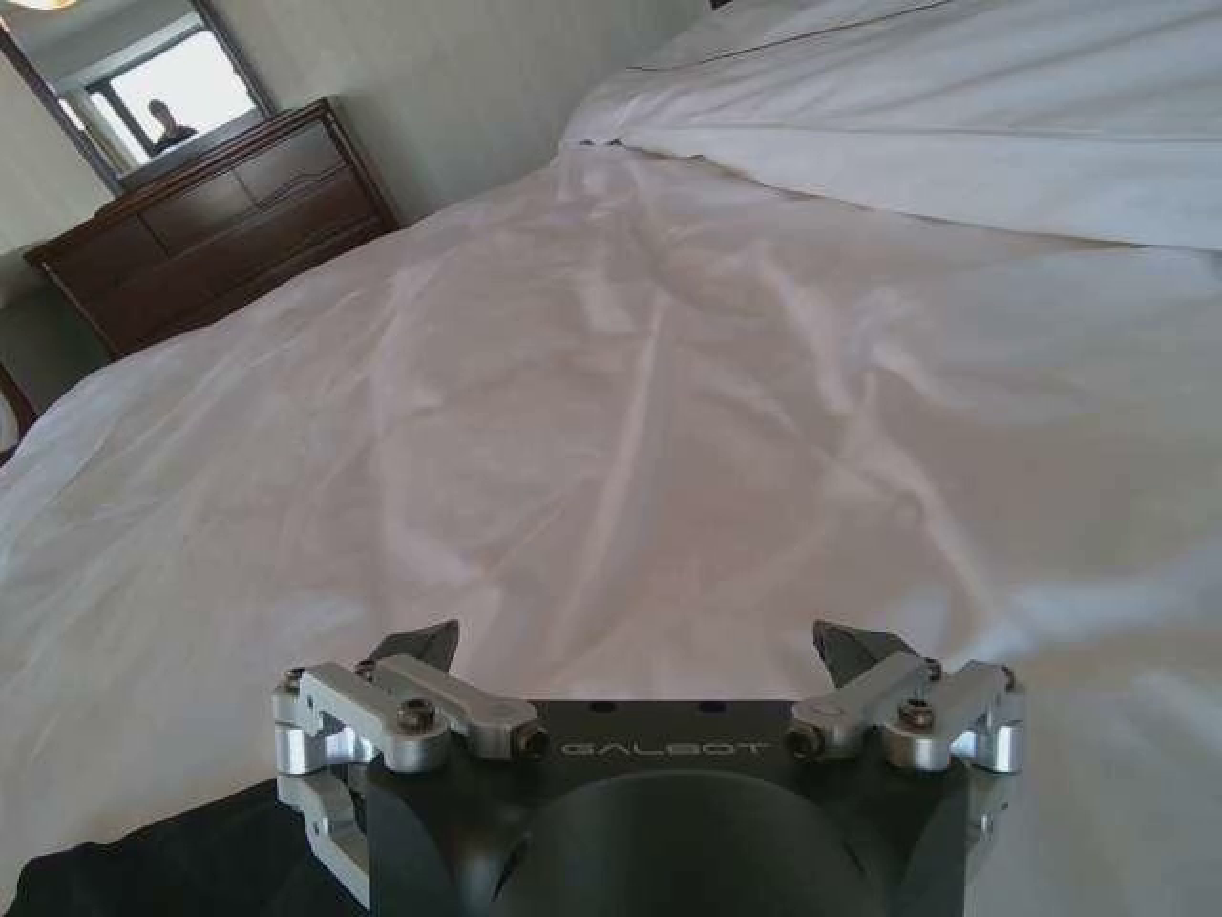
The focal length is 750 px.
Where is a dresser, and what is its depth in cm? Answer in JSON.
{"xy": [281, 199], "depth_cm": 258.6}
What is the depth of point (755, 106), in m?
0.671
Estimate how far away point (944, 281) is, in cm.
41.4
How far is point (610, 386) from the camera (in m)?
0.494
